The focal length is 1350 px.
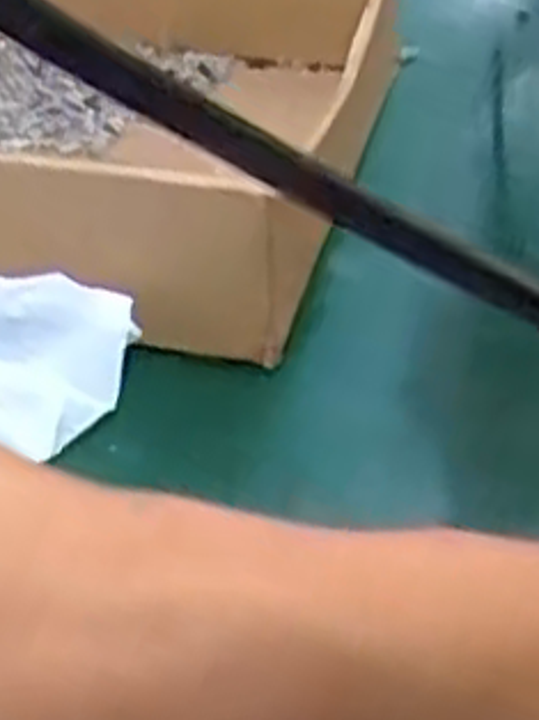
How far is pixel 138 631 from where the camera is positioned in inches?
5.29

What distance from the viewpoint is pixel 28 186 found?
429 mm

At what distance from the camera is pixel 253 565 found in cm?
14.7

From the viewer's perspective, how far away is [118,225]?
433 mm

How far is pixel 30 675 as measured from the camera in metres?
0.12

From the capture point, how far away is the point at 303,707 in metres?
0.15

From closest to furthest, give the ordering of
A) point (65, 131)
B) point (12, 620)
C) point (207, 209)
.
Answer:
1. point (12, 620)
2. point (207, 209)
3. point (65, 131)

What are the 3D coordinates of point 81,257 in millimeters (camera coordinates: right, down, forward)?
(-61, -33, 443)

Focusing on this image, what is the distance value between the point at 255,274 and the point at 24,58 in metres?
0.22

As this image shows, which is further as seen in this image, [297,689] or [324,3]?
[324,3]

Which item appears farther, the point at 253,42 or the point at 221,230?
the point at 253,42

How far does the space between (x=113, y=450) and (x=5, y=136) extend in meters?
0.19

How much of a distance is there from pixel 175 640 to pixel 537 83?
515 millimetres

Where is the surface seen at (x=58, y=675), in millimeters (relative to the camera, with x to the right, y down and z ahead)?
(-20, 30, 126)

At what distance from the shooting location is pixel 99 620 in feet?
0.43

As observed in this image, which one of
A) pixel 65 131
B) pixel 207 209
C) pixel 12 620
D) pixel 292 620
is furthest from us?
pixel 65 131

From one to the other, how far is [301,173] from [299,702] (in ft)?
0.21

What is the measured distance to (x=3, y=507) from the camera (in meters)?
0.13

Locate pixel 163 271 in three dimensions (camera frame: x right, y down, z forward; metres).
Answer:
(-0.034, -0.028, 0.441)

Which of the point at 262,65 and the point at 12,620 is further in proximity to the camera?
the point at 262,65

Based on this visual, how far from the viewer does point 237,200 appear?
416mm

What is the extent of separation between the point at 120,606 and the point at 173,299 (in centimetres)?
31.7
